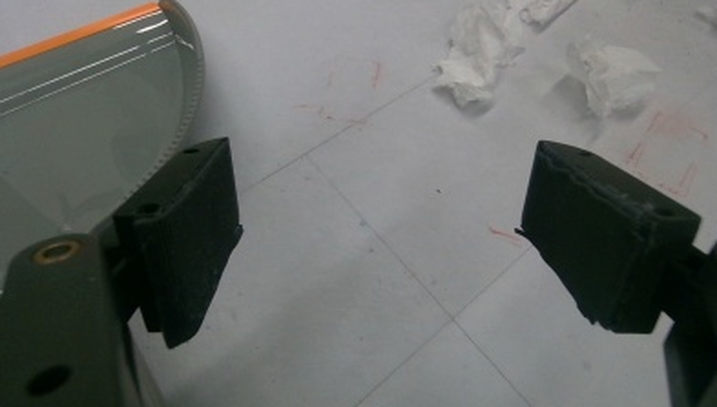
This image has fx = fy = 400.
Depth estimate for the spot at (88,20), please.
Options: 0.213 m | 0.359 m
0.213 m
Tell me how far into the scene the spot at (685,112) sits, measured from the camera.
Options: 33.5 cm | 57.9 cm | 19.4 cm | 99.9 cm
19.4 cm
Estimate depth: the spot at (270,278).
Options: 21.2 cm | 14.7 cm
14.7 cm
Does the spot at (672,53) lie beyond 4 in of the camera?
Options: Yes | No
Yes
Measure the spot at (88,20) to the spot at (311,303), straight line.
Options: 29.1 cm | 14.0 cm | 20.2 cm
20.2 cm
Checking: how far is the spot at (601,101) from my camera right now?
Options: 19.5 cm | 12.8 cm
19.5 cm
